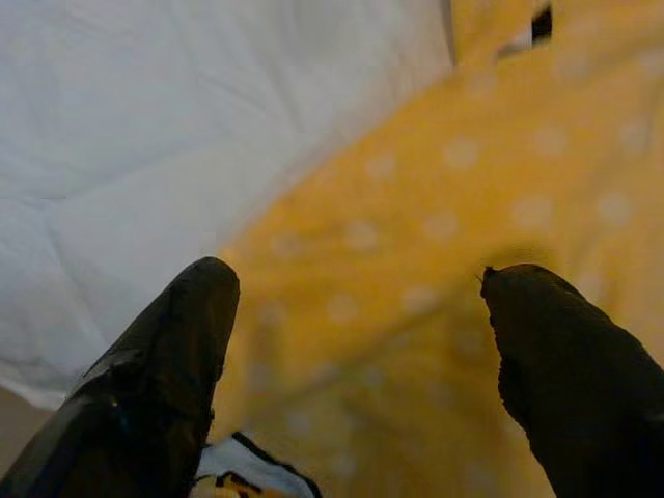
In terms of distance from the camera, does the point at 185,94 exceed the point at 525,68?
(A) Yes (B) No
Answer: A
Depth reading at the point at 132,177?
(A) 179 mm (B) 354 mm (C) 252 mm
Answer: A
What is the true 3D distance from the point at 132,177 to the point at 525,68?
(A) 85 mm (B) 46 mm (C) 156 mm (D) 25 mm
Answer: C
Okay, the point at 380,295 versus the point at 583,384: which one's closer to the camera?
(A) the point at 380,295 (B) the point at 583,384
Answer: B
what depth is the point at 283,161 at
(A) 89 mm (B) 129 mm (C) 187 mm (D) 61 mm
Answer: C
How far into the scene is the point at 236,94, counting from the camera?
(A) 391 mm (B) 193 mm
Answer: B
